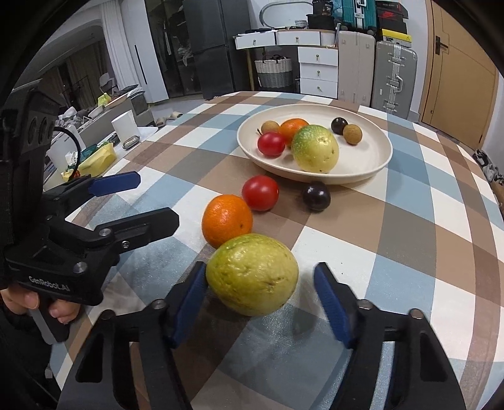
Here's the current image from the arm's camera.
Give your best guess for how wide the yellow-green fruit @ <252, 272> is. (in centimetres) Don't use digits. Answer: Five centimetres
How far do you reckon the small brown fruit @ <352, 133> is from the yellow-green fruit @ <252, 272>? (in centimetres) Don't use digits. Answer: Twenty-two centimetres
Depth-wise, which is further back, the yellow-green fruit @ <252, 272> or the small brown fruit @ <352, 133>? Answer: The small brown fruit
At what distance from the camera does the cream plate appear? (in centimetres) Don't use digits. Answer: Twenty centimetres
